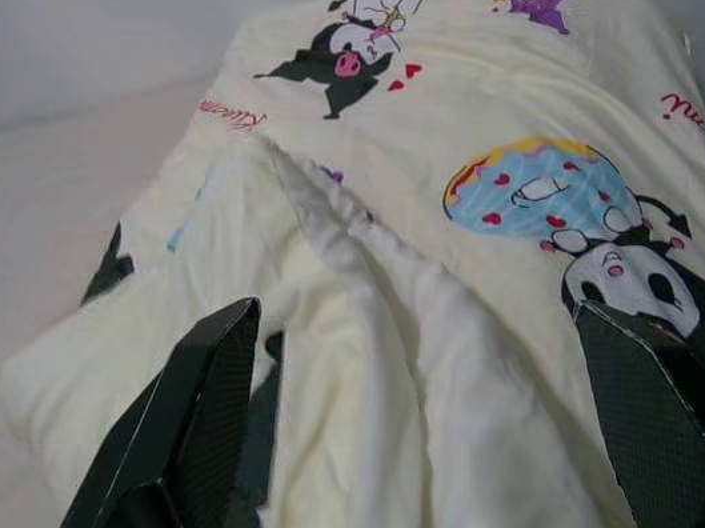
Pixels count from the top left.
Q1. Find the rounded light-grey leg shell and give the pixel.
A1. no rounded light-grey leg shell in this image

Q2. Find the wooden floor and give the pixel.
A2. wooden floor not found

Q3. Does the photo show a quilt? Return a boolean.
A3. true

